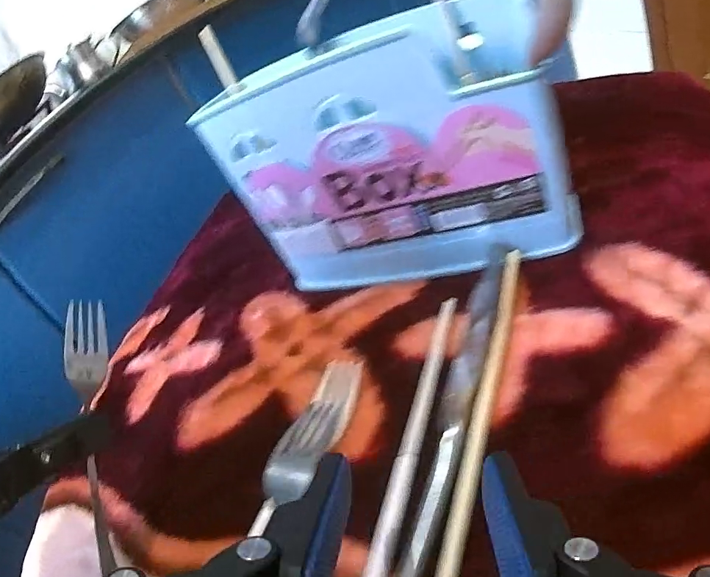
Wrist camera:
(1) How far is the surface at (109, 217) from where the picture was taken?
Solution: 62.0 centimetres.
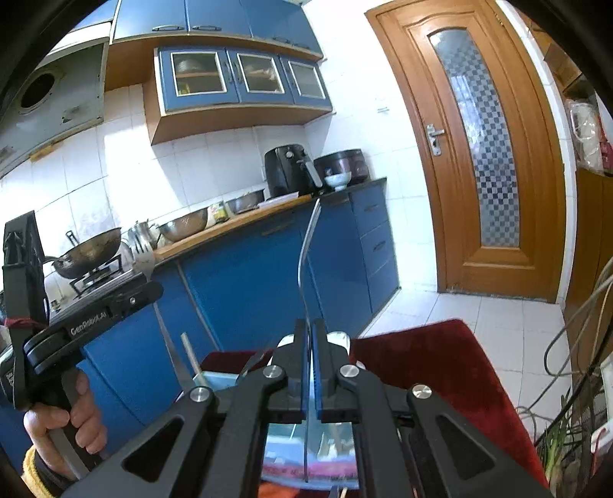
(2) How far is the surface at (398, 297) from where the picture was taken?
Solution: 153.2 centimetres.
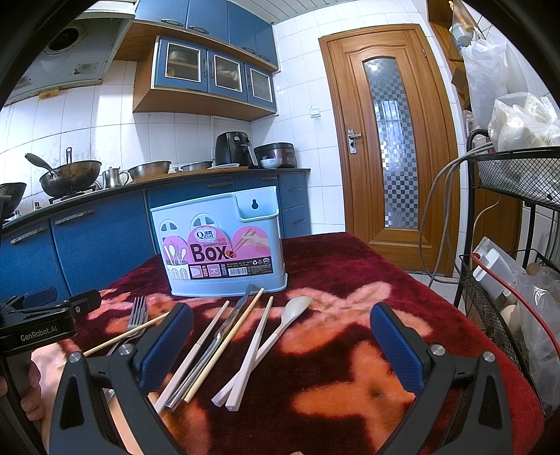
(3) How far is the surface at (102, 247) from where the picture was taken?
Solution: 53.2 centimetres.
